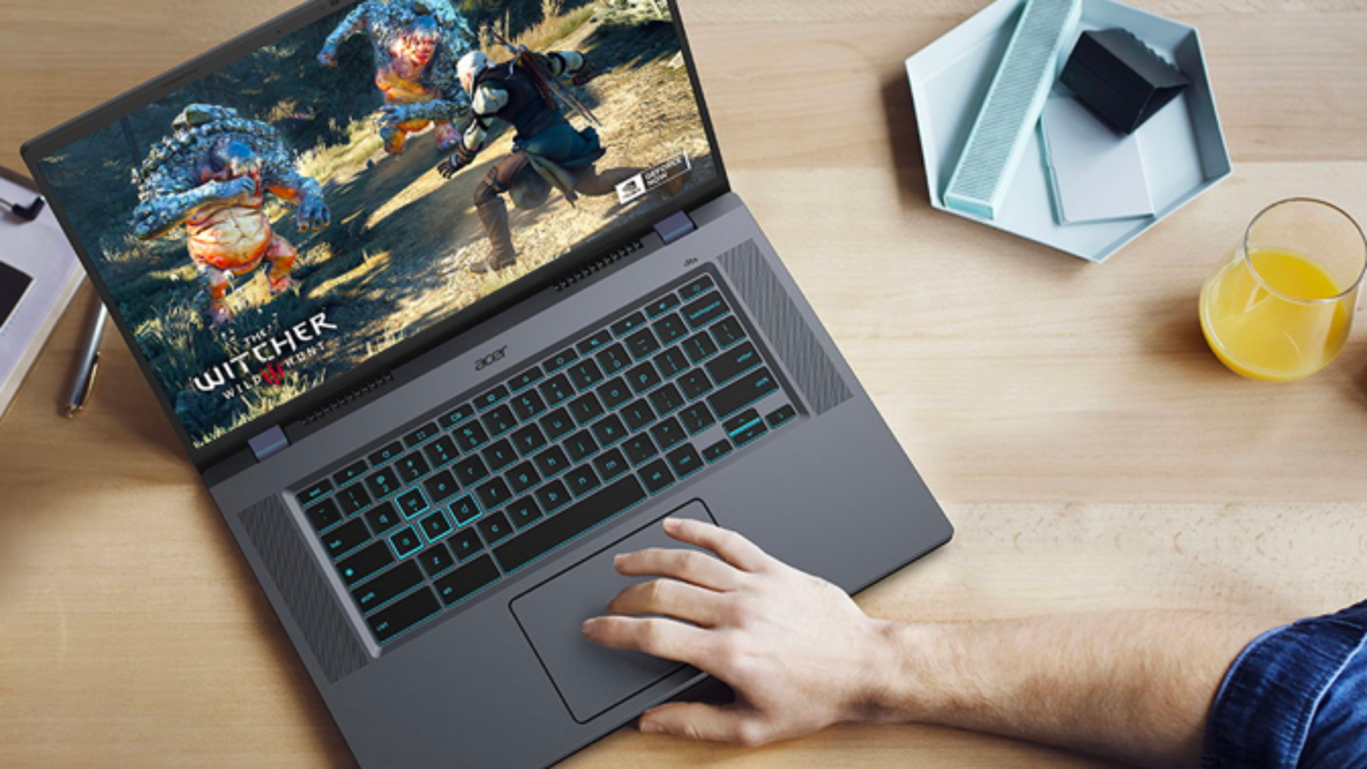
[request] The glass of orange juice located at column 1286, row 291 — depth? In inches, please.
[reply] 39.2 in
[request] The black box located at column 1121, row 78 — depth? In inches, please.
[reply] 40.6 in
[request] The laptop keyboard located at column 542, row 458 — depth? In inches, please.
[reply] 38.5 in
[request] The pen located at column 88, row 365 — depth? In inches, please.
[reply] 40.5 in
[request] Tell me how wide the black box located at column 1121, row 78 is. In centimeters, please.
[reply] 6.8 cm
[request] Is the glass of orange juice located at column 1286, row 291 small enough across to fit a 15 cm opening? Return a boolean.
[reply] True
